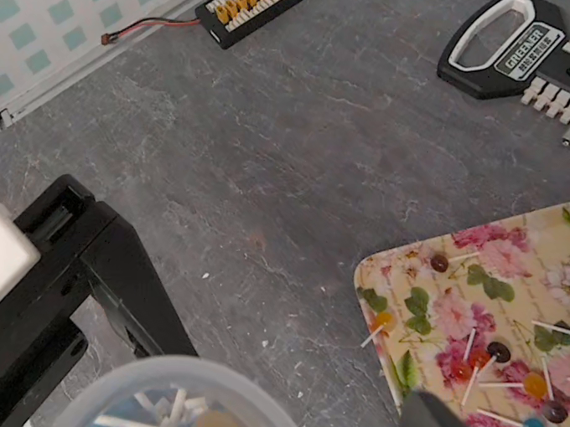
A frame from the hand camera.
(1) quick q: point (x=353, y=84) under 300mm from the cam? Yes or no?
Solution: No.
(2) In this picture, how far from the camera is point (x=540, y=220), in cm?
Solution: 54.3
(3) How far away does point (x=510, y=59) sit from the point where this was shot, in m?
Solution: 0.611
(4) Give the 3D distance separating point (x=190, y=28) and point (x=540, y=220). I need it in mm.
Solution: 420
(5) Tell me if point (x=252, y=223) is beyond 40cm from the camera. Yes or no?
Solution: Yes.
